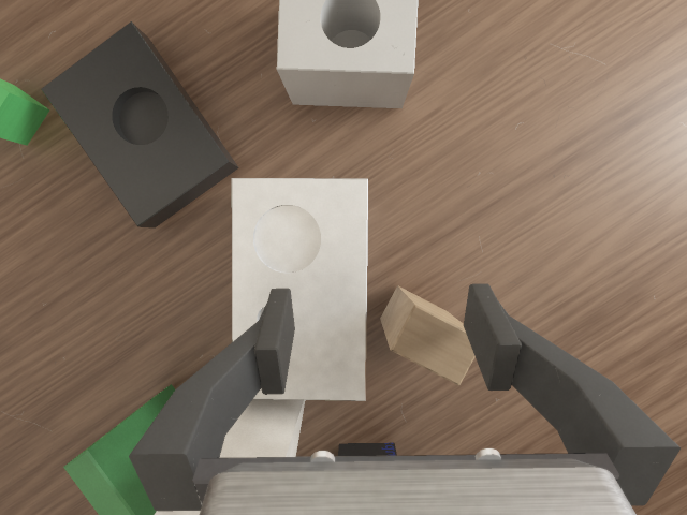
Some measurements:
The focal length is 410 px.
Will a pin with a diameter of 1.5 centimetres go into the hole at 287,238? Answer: yes
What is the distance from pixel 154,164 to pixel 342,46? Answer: 11.8 centimetres
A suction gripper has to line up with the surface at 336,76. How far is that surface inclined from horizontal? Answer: 90°
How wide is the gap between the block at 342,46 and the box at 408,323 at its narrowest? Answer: 9.9 centimetres
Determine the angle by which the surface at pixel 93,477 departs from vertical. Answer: 90°
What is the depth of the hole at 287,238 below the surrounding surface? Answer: 0.3 centimetres
